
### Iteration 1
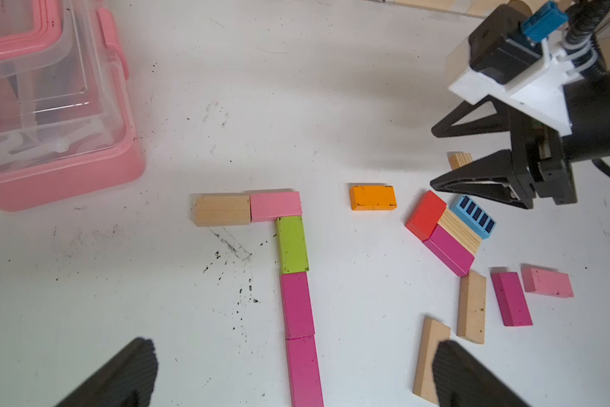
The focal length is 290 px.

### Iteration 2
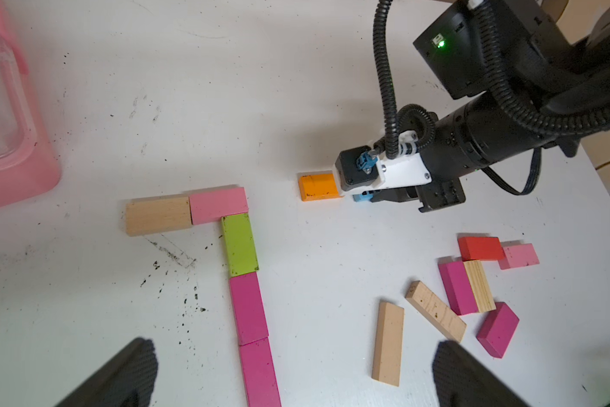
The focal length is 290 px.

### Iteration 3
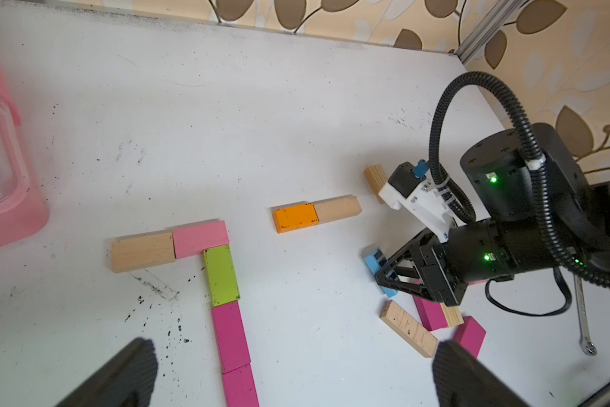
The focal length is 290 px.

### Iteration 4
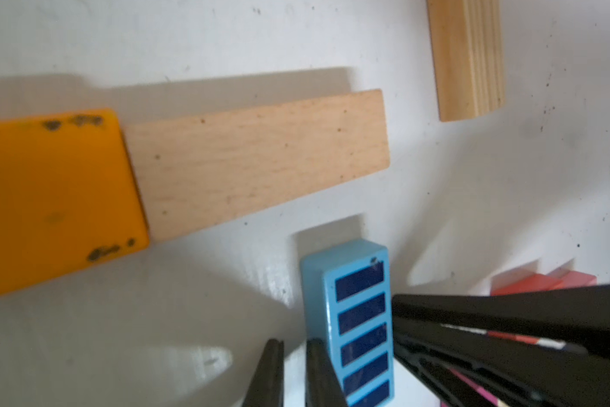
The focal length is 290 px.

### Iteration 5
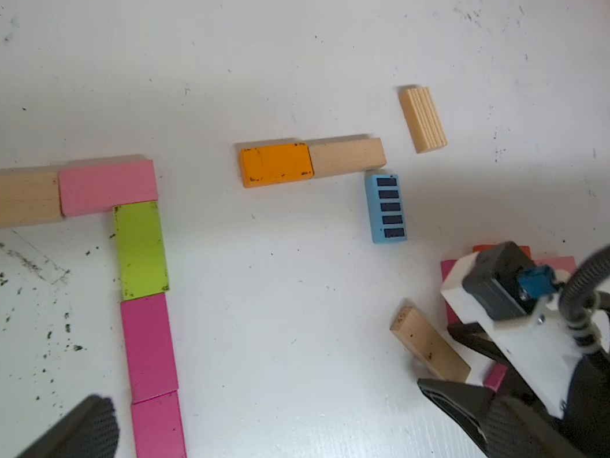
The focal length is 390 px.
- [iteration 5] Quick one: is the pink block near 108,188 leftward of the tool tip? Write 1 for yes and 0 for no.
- 1
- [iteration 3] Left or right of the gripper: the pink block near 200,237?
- Left
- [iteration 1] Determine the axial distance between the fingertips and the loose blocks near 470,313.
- 0.175 m
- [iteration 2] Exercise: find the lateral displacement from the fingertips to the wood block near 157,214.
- Left by 0.140 m
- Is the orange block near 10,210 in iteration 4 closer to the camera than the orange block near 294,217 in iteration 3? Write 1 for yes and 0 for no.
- 1
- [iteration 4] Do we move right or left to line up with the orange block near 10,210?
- Left
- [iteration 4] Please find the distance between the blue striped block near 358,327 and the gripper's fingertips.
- 0.022 m
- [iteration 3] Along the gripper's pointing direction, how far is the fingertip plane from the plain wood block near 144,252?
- 0.184 m
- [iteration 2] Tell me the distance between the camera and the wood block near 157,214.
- 0.290 m
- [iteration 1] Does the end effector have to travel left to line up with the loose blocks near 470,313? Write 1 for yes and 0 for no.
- 0
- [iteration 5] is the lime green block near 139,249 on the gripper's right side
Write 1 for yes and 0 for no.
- 0
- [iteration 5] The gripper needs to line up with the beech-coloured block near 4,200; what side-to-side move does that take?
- Left by 0.188 m
